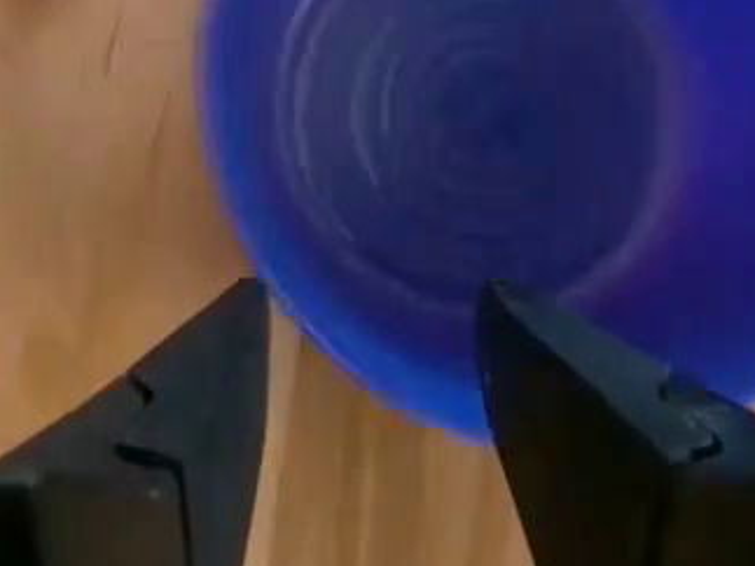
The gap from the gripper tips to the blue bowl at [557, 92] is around 7.9 cm.
